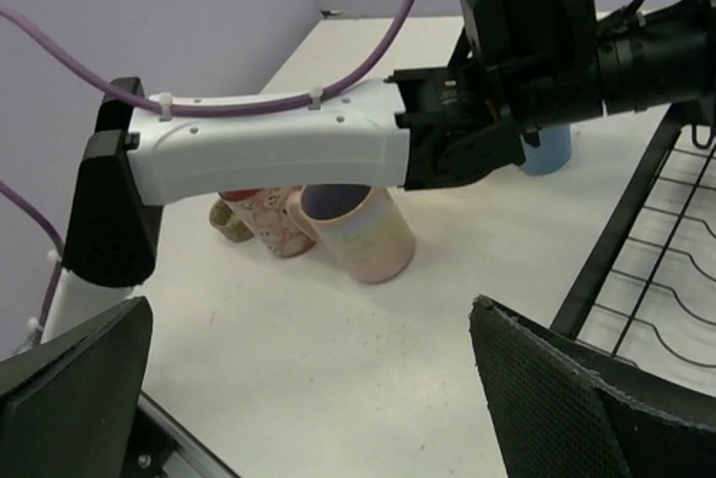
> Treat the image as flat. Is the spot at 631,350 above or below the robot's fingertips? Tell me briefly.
The spot at 631,350 appears below the robot's fingertips in the image.
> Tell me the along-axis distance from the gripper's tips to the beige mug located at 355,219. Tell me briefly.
Around 10.5 inches forward.
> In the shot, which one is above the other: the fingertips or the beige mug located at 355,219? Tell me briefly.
In the shot, the beige mug located at 355,219 is above the fingertips.
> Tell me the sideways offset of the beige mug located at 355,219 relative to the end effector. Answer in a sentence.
It comes to 1.7 inches right.
